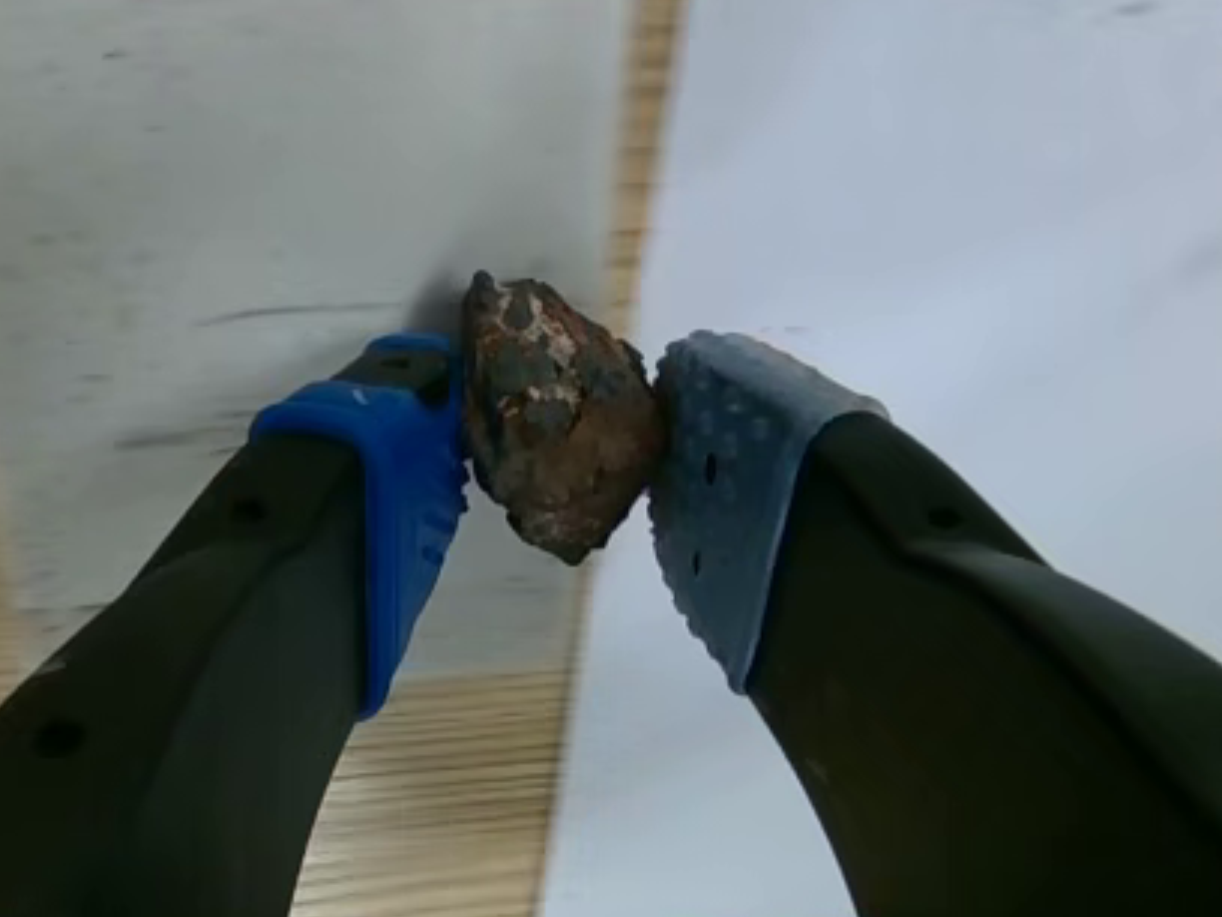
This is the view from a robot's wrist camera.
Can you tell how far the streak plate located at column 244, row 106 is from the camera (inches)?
around 3.9 inches

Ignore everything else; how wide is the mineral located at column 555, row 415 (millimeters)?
around 25 millimeters

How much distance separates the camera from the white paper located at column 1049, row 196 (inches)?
around 5.0 inches

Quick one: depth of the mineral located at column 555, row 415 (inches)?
around 4.9 inches

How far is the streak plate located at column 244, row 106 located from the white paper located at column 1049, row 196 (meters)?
around 0.086 meters

